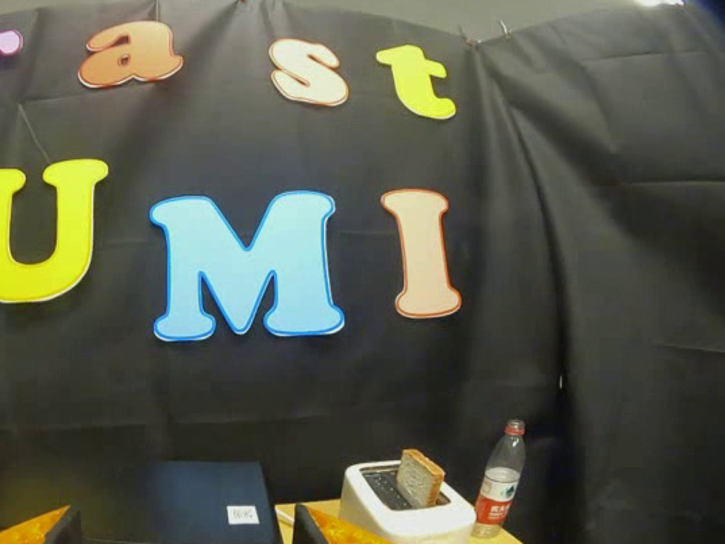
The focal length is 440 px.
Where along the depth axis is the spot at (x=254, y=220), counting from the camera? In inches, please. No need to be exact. 31 in
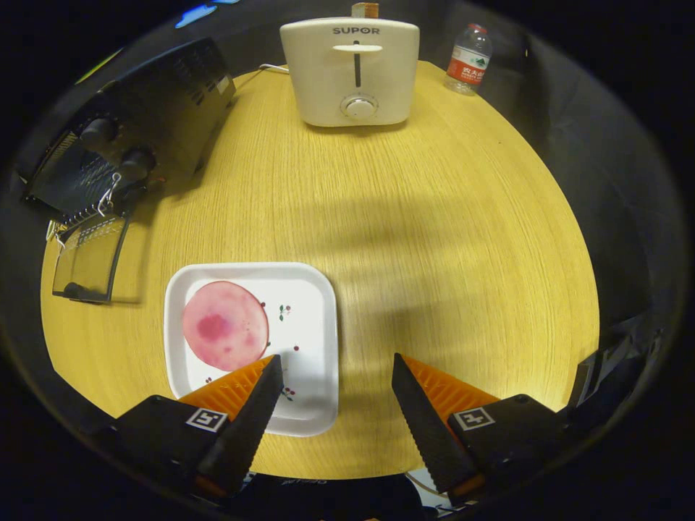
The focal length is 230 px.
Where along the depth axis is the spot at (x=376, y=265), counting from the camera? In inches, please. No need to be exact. 7 in
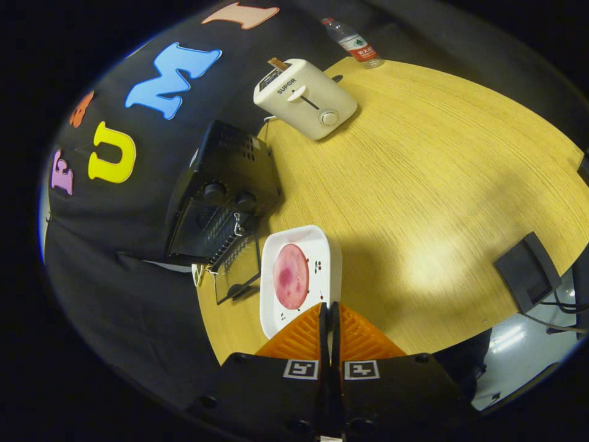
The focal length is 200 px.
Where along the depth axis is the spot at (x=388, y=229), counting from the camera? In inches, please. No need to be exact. 9 in
